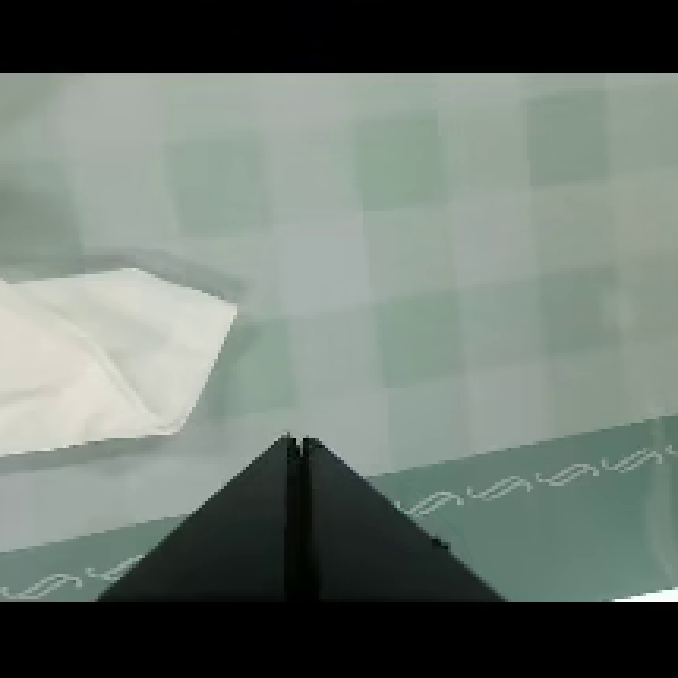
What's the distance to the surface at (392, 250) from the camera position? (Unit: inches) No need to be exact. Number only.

13

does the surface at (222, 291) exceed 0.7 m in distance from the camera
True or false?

false

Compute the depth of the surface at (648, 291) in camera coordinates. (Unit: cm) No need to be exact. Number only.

36

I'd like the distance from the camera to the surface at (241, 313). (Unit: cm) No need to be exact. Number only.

32

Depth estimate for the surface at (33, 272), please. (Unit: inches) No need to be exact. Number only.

12

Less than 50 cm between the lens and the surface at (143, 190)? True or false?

true

